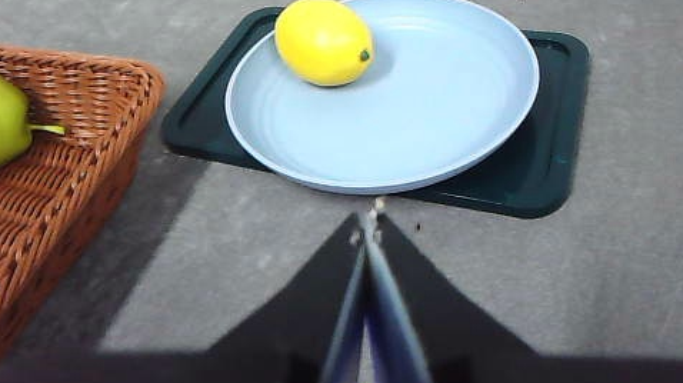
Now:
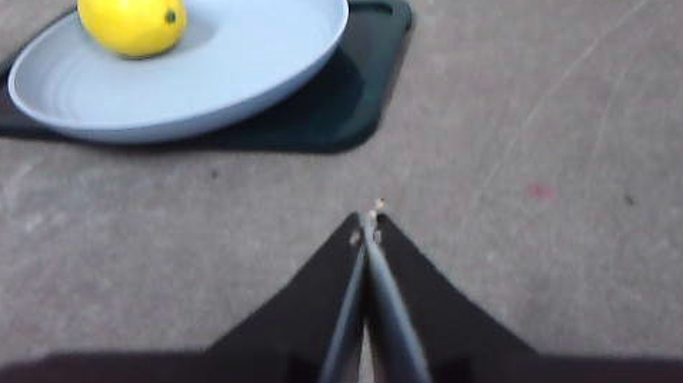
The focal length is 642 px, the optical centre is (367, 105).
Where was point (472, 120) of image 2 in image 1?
[665, 195]
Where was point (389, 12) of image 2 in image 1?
[565, 53]
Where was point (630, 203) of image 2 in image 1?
out of view
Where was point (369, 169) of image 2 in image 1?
[568, 240]
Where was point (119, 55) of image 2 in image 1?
[309, 81]
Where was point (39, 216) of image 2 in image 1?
[268, 253]
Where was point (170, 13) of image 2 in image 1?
[365, 52]
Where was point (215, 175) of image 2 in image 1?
[419, 228]
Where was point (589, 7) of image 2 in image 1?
out of view
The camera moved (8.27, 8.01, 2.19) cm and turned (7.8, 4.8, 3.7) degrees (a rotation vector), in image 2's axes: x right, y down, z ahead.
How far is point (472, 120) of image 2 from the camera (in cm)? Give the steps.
In image 1: (665, 195)
Lens distortion: small
Corrected for the turn = (665, 195) rotated by (-7.8, -4.8, -3.7) degrees = (617, 264)
Shift in x = 617 - 472 = 145 px
Pixels from centre = 617 - 367 = 250 px
Depth = (focal length × move right - pixels from centre × move ahead) / shift = (642 × 8.27 - 250 × 2.19) / 145 = (5309.34 - 547.5) / 145 = 4761.84 / 145 = 32.8 cm
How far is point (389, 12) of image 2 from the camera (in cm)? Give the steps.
In image 1: (565, 53)
Lens distortion: small
Corrected for the turn = (565, 53) rotated by (-7.8, -4.8, -3.7) degrees = (506, 130)
Shift in y = 130 - 12 = 118 px
Pixels from centre = 130 - 105 = 25 px
Depth = (focal length × move down - pixels from centre × move ahead) / shift = (642 × 8.01 - 25 × 2.19) / 118 = (5142.42 - 54.75) / 118 = 5087.67 / 118 = 43.1 cm
